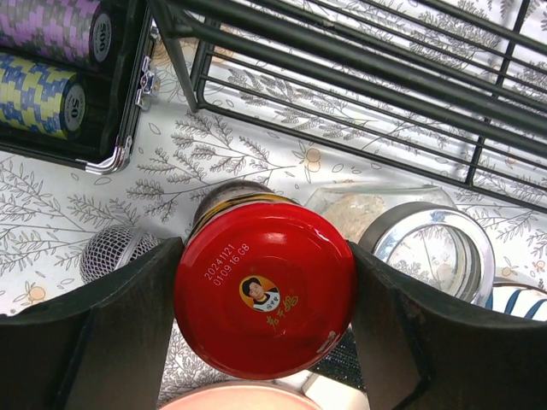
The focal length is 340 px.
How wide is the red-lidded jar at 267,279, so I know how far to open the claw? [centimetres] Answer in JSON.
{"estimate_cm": 6.2}
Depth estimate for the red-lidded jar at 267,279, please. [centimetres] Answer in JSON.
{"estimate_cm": 11.1}
